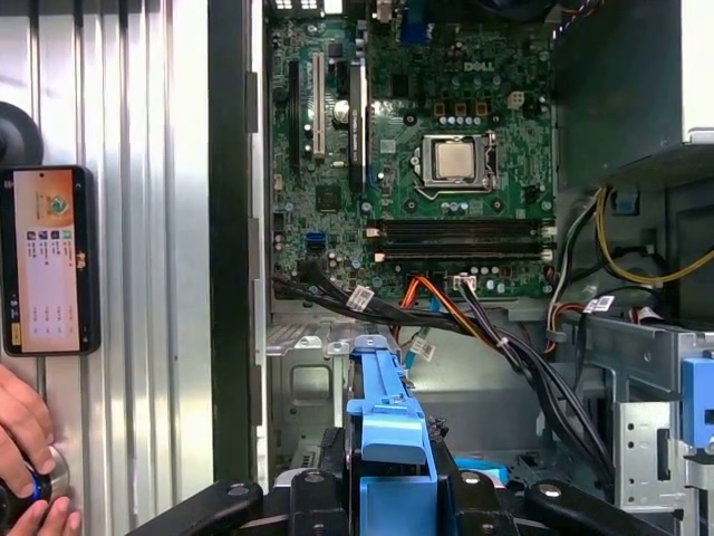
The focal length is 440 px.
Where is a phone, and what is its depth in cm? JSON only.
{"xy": [48, 259], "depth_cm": 38.2}
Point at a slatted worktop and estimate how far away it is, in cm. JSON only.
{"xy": [144, 225], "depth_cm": 39.7}
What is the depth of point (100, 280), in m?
0.39
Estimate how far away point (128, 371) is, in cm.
39.8
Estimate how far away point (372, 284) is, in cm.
38.0
